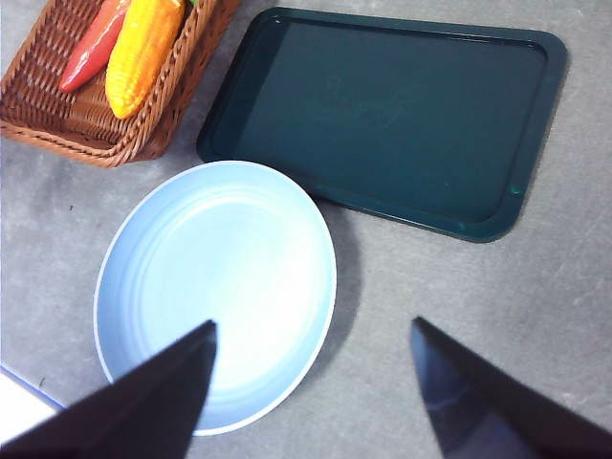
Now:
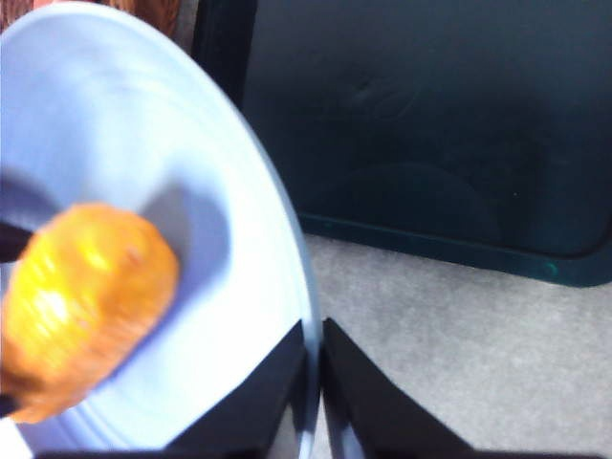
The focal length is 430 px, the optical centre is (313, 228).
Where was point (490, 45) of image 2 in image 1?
[445, 98]
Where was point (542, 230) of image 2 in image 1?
[458, 207]
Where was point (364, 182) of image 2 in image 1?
[350, 164]
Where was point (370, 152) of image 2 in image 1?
[358, 146]
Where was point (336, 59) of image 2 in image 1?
[345, 85]
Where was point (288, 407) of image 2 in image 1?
on the gripper
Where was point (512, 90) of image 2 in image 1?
[454, 125]
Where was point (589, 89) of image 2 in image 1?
[496, 133]
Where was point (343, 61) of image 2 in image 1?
[351, 87]
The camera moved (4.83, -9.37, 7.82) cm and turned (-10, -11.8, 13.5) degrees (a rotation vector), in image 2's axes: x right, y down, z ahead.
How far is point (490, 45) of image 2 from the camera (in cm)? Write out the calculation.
Same point in image 1: (445, 98)
Lens distortion: small
Without the rotation = (445, 98) rotated by (10, 11.8, -13.5) degrees = (514, -50)
Parallax in y = -50 - 45 = -95 px
Pixels from centre = -50 - 228 = -278 px
Depth = (focal length × move down - pixels from centre × move ahead) / parallax = (430 × (-9.37) - (-278) × 7.82) / (-95) = (-4029.1 - (-2173.96)) / (-95) = -1855.14 / (-95) = 19.5 cm
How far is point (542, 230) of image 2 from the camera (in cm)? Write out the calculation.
Same point in image 1: (458, 207)
Lens distortion: small
Without the rotation = (458, 207) rotated by (10, 11.8, -13.5) degrees = (552, 75)
Parallax in y = 75 - 230 = -155 px
Pixels from centre = 75 - 228 = -153 px
Depth = (focal length × move down - pixels from centre × move ahead) / parallax = (430 × (-9.37) - (-153) × 7.82) / (-155) = (-4029.1 - (-1196.46)) / (-155) = -2832.64 / (-155) = 18.3 cm
